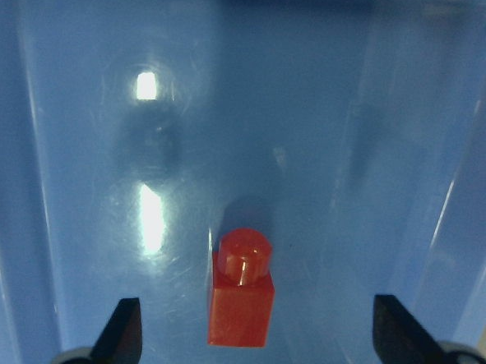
So if I just push forward from here, do I pass within 3 centimetres of the red block? Return a boolean.
true
